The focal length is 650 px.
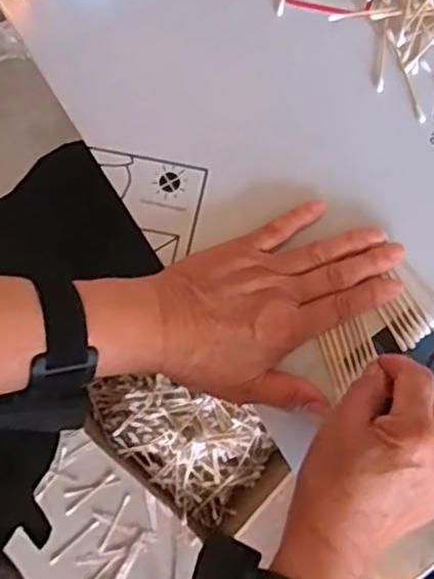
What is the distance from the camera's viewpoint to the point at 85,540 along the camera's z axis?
0.848 m

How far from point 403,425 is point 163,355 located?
139 mm

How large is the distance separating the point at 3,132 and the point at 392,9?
0.640m

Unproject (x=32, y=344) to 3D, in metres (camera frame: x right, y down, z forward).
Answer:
(-0.090, 0.025, 0.341)

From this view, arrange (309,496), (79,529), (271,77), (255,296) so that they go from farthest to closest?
(79,529), (271,77), (255,296), (309,496)

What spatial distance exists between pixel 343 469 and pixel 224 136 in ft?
0.753

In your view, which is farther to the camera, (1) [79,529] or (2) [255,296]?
(1) [79,529]

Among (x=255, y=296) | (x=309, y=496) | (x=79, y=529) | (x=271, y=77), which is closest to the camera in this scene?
(x=309, y=496)

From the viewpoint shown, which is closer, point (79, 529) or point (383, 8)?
point (383, 8)

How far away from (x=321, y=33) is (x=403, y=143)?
0.324ft

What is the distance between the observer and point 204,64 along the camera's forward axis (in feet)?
1.485

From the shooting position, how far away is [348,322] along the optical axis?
42.1 cm

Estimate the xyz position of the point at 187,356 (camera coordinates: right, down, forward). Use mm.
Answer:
(-15, 37, 388)

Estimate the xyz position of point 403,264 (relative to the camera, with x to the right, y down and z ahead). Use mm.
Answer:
(125, -17, 423)

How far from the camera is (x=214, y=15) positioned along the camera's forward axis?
0.452 m

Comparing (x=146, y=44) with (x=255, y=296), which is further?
(x=146, y=44)

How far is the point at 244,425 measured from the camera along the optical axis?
795 millimetres

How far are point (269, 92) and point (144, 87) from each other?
8.8 centimetres

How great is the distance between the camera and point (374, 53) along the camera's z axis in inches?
17.20

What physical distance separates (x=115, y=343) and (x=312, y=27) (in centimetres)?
25.9

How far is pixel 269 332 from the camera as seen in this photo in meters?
0.394

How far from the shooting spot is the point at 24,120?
92.1 centimetres

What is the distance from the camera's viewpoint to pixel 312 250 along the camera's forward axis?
16.20 inches
